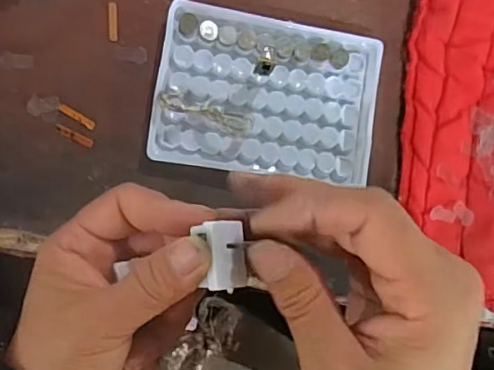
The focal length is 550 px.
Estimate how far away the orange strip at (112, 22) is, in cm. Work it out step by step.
Opposite edges: (112, 1), (113, 42)
Real size ≈ 2.3 cm
Apparent size = √((113 − 112)² + (42 − 1)²) = 41 px
Depth = focal length × real size / apparent size = 550 × 2.3 / 41 = 30.9 cm
